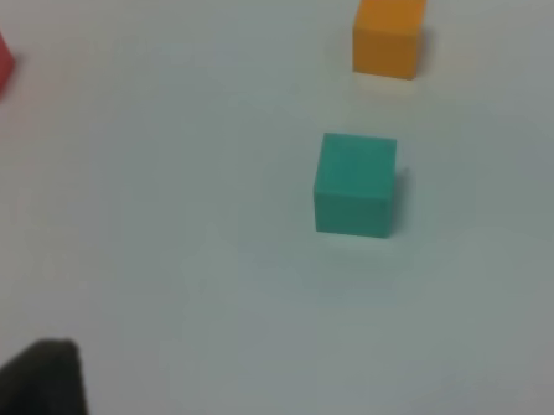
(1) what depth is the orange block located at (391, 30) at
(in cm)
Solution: about 45.0 cm
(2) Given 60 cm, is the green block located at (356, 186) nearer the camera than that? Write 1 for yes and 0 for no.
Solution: 1
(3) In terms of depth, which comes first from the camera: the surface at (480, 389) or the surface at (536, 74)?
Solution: the surface at (480, 389)
